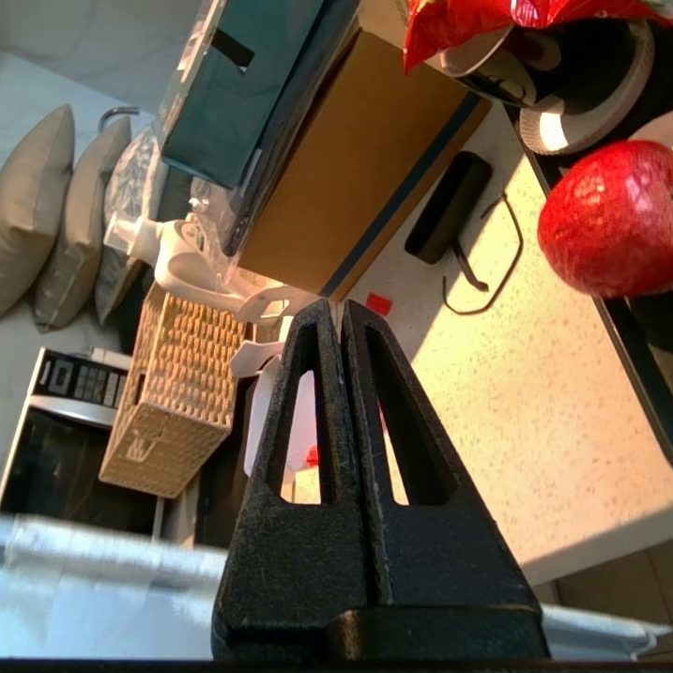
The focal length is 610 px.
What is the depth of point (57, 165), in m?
1.42
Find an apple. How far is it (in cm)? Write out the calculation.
Location: (628, 219)
Edge pixels: (579, 160), (672, 283)
Span in the image = √((672 − 579)² + (283 − 160)²) = 154 px
Actual span ≈ 7.8 cm
Depth = focal length × actual span ÷ span in the image = 610 × 7.8 ÷ 154 = 30.9 cm
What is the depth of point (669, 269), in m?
0.30
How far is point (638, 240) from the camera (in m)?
0.29
